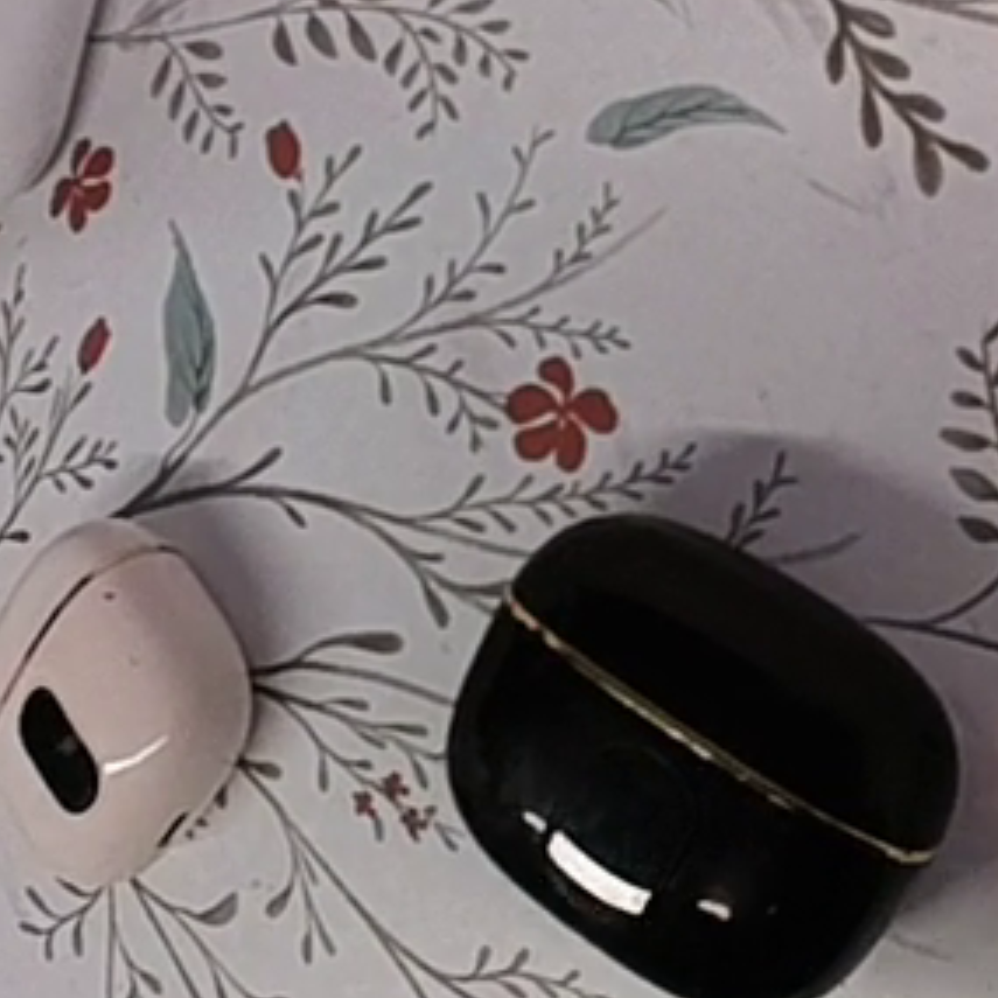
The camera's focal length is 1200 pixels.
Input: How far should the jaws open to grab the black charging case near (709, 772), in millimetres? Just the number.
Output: 50
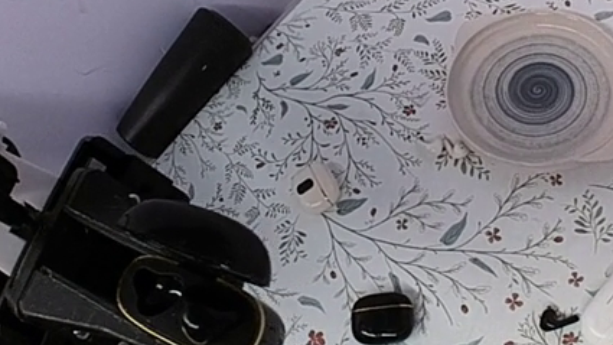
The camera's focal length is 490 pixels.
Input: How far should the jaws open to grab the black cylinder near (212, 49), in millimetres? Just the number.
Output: 81
